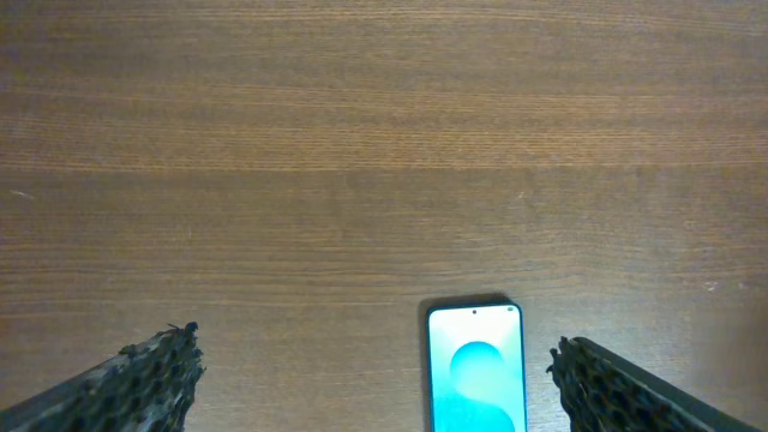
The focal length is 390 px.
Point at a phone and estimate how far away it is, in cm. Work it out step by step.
Position in the image: (475, 364)
Endpoints: (430, 371), (524, 366)
Span in pixels = √((524 - 430)² + (371 - 366)²) = 94 px
True span ≈ 7.4 cm
Distance from the camera = focal length × true span / span in pixels = 390 × 7.4 / 94 = 30.7 cm
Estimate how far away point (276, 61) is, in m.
0.30
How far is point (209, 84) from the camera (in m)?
0.30
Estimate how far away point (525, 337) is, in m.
0.31
